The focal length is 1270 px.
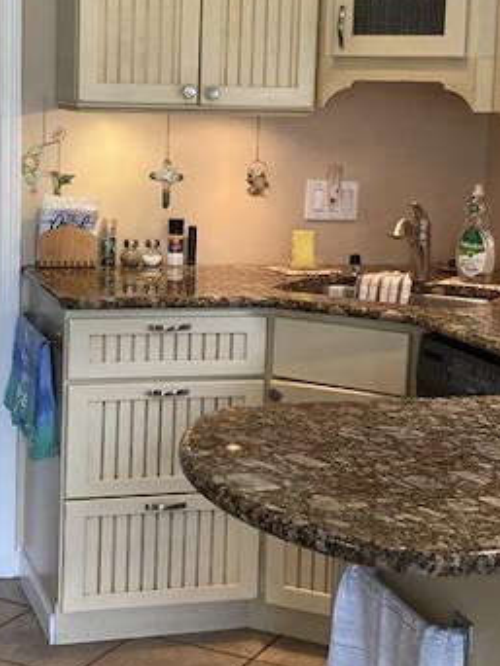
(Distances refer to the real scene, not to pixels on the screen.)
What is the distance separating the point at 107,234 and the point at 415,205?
958 millimetres

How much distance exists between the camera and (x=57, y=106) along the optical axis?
3.69 m

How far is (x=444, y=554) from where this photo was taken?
1.43 m

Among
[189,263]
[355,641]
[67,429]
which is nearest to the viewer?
[355,641]

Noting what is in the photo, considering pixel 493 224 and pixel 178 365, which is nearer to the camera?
pixel 178 365

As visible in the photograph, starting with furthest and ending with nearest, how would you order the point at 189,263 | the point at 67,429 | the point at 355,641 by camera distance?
the point at 189,263, the point at 67,429, the point at 355,641

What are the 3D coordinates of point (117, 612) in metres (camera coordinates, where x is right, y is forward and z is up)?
(-0.36, 3.45, -0.74)

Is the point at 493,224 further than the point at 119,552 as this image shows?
Yes

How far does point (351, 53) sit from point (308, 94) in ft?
0.55

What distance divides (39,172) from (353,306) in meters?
1.08

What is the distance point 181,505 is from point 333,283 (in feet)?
2.69

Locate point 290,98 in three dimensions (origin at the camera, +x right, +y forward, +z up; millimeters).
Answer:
(117, 3599, 672)

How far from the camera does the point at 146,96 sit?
3475 millimetres

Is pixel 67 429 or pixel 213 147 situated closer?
pixel 67 429

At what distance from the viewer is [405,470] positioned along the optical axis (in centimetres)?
172

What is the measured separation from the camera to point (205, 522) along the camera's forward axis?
3425mm

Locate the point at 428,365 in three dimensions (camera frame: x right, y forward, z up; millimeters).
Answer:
(437, 3168, -75)

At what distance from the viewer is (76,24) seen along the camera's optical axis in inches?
134

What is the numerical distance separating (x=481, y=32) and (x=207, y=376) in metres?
1.19

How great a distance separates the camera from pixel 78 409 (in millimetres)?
3257

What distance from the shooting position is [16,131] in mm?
3685

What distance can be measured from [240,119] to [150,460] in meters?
1.16

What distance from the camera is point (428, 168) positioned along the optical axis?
4.11 meters
